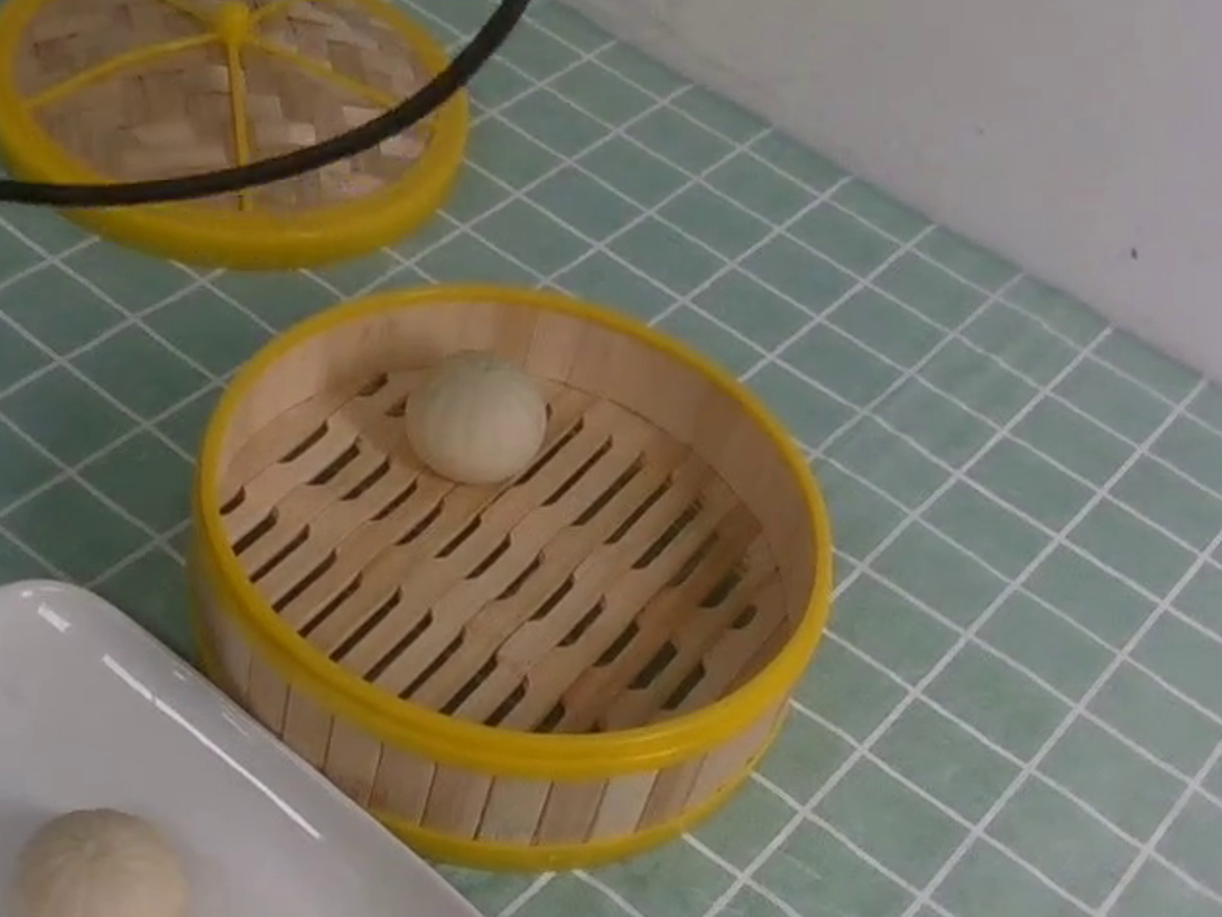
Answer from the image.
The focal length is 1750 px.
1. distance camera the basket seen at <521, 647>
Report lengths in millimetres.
About 619 mm.
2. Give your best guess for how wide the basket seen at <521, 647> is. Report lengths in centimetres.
It measures about 22.9 cm.
